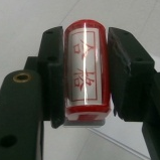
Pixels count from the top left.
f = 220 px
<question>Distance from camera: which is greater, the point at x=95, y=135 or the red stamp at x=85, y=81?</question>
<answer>The point at x=95, y=135 is the farther one.</answer>
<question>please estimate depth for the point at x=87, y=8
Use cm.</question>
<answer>Depth: 28.1 centimetres.</answer>
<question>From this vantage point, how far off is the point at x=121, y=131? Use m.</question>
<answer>Roughly 0.211 metres.</answer>
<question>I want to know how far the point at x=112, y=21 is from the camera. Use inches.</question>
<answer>Around 10.8 inches.</answer>
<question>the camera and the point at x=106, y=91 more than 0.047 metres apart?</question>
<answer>yes</answer>
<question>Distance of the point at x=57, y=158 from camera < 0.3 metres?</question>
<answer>yes</answer>
